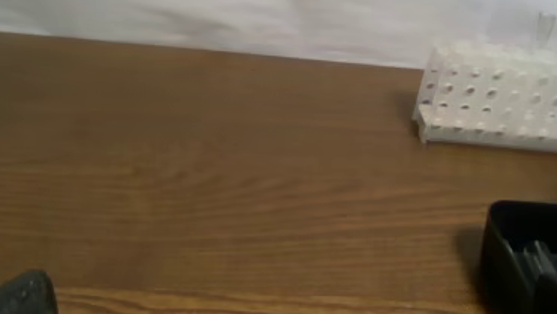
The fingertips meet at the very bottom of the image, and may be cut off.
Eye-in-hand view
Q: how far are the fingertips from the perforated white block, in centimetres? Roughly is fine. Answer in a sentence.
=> The perforated white block lies roughly 43 cm from the fingertips.
